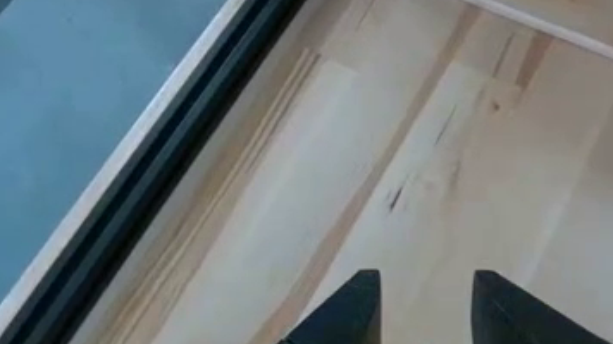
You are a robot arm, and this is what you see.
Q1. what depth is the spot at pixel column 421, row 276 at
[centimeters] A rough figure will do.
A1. ~26 cm

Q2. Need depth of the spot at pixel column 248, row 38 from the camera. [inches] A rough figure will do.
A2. ~12 in

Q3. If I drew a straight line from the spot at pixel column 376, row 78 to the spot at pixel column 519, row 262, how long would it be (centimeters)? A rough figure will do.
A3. ~13 cm

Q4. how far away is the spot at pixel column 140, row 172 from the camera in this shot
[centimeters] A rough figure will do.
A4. ~30 cm

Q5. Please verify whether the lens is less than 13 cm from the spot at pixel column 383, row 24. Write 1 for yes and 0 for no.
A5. 0

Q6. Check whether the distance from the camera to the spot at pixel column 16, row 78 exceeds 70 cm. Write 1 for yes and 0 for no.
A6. 1

